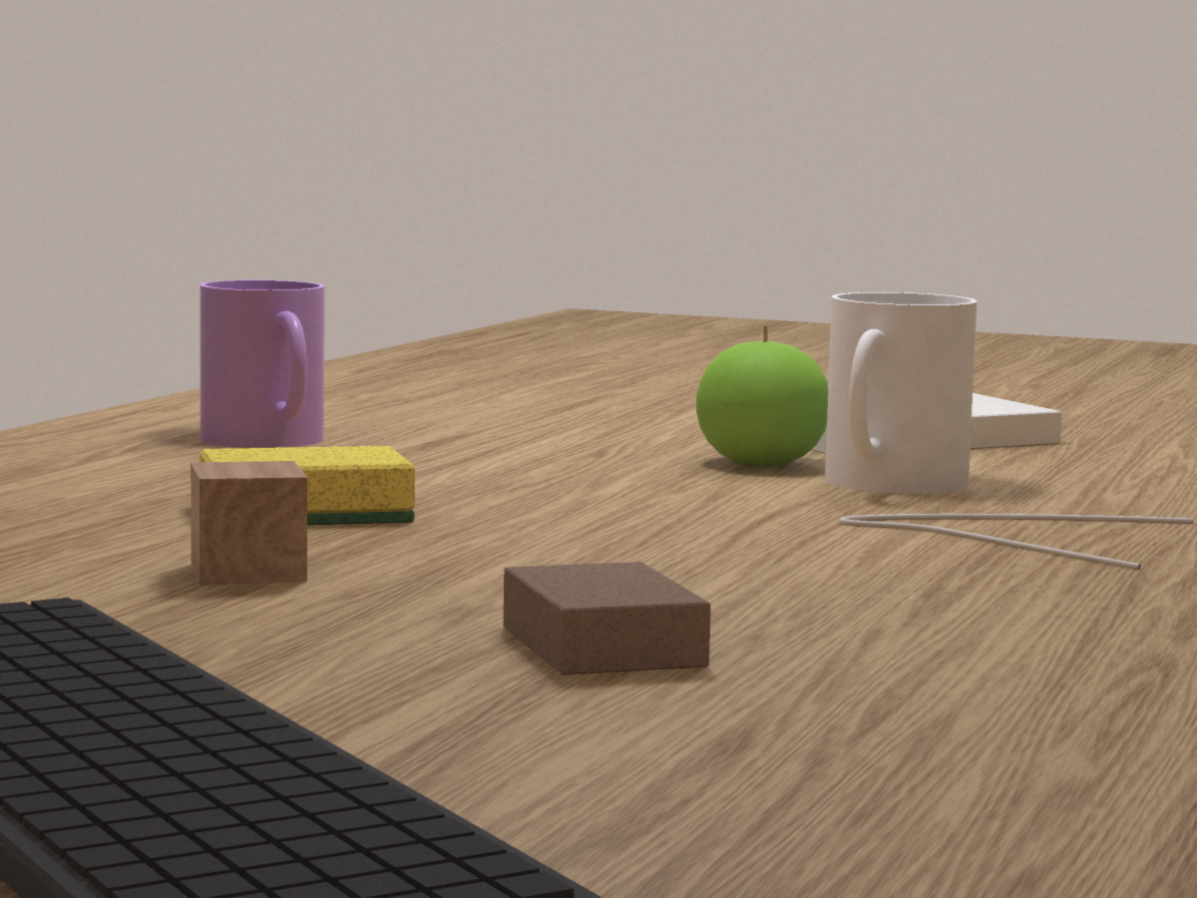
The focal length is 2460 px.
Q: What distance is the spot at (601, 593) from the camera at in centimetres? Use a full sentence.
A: The range from the camera to the spot at (601, 593) is 100 cm.
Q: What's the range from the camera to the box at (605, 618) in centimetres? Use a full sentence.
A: The camera is separated from the box at (605, 618) by 98 cm.
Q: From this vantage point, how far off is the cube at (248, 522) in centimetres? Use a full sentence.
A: Along the camera's viewing axis, the cube at (248, 522) is 113 cm out.
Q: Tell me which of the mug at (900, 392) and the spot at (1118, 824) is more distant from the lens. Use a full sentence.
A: Of the mug at (900, 392) and the spot at (1118, 824), the more distant from the viewpoint is the mug at (900, 392).
